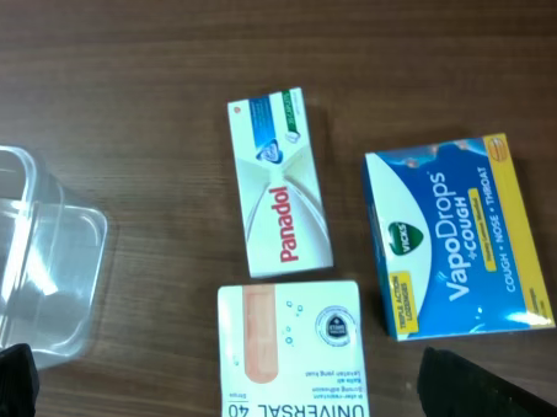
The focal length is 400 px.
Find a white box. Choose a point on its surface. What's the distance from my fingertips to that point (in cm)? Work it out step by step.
Where the fingertips would meet: pixel (237, 366), depth: about 9.5 cm
White box: pixel (287, 235), depth: about 24.9 cm
Ahead = object depth - fingertip depth = 24.9 - 9.5 = 15.4 cm
Right of the fingertips: about 3.0 cm
Down from the fingertips: about -2.5 cm
Straight-line distance = sqrt(ahead^2 + right^2 + down^2) = sqrt(15.4^2 + 3.0^2 + (-2.5)^2) = 15.9 cm
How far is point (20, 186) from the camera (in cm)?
31.7
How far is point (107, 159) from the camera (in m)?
0.309
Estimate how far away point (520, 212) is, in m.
0.222
